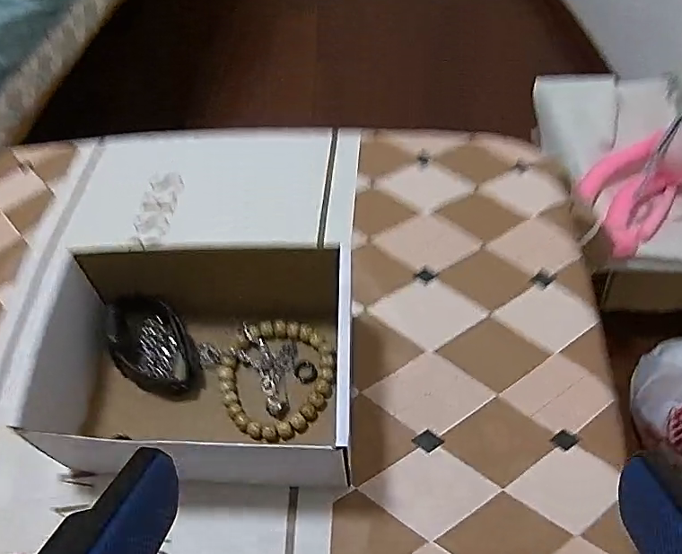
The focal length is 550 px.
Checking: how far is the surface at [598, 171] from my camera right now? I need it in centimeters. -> 77.5 cm from the camera.
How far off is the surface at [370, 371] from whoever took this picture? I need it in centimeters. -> 34.2 cm.
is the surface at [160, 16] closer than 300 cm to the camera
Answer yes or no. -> Yes
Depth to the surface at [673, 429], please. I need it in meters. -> Somewhere near 0.601 m.
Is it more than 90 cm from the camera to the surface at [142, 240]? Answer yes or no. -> No
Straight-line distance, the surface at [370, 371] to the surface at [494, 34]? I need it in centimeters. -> My estimate is 142.2 cm.
